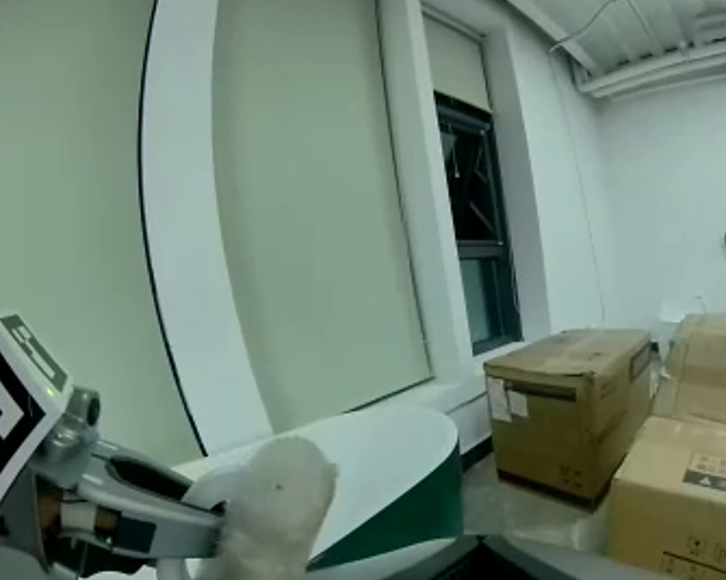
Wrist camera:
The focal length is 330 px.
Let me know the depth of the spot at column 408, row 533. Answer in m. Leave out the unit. 0.48
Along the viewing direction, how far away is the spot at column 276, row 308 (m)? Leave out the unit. 1.18
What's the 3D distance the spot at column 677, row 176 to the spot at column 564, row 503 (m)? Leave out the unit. 2.67
